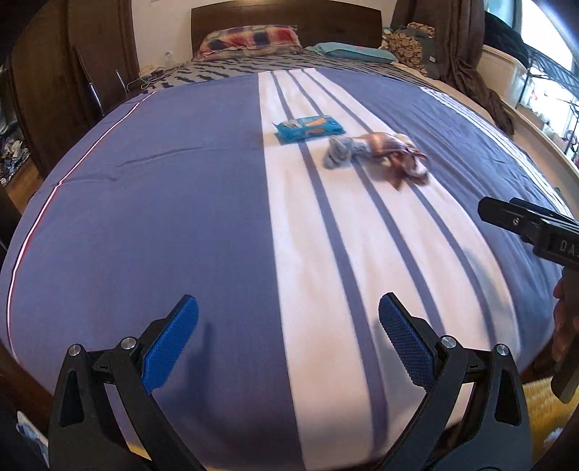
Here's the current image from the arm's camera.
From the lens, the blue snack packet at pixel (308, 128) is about 263 millimetres away.
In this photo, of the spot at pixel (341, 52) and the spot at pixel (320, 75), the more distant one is the spot at pixel (341, 52).
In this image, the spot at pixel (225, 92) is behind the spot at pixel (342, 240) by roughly 286 millimetres.
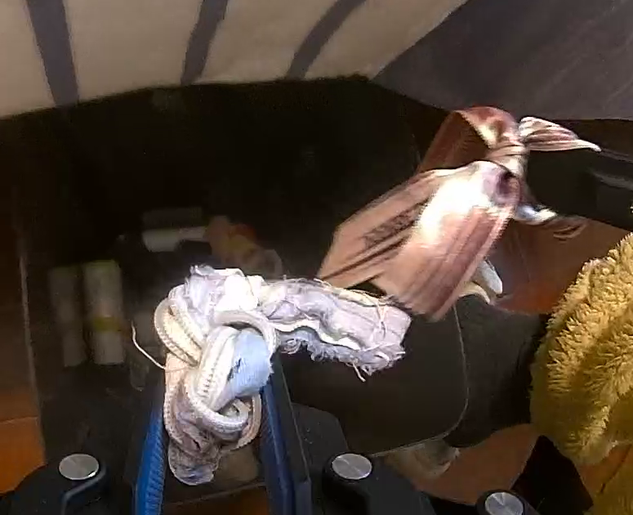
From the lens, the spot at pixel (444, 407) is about 227 millimetres away.
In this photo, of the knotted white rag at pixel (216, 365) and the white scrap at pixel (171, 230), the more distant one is the white scrap.
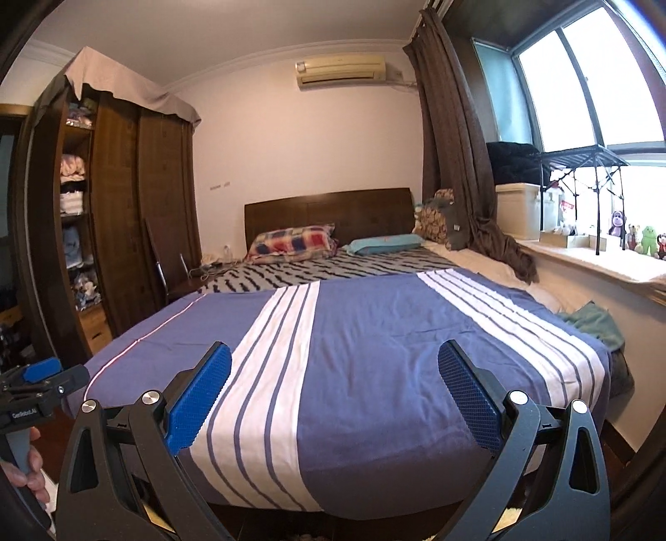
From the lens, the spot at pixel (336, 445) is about 314 millimetres away.
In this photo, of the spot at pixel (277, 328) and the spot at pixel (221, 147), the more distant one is the spot at pixel (221, 147).
